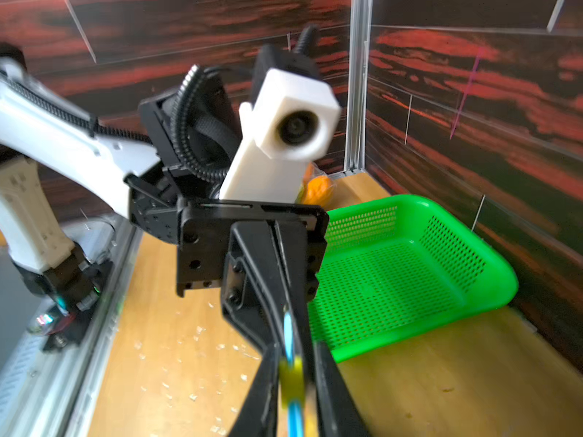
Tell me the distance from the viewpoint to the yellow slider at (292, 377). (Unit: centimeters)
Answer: 9.4 centimeters
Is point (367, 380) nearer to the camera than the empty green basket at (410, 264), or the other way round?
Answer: point (367, 380)
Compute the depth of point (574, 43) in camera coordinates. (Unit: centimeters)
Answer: 27.2 centimeters
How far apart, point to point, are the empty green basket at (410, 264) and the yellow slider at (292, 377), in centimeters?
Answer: 49.2 centimeters
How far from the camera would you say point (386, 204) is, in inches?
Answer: 21.1 inches
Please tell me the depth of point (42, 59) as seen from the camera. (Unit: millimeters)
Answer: 535 millimeters
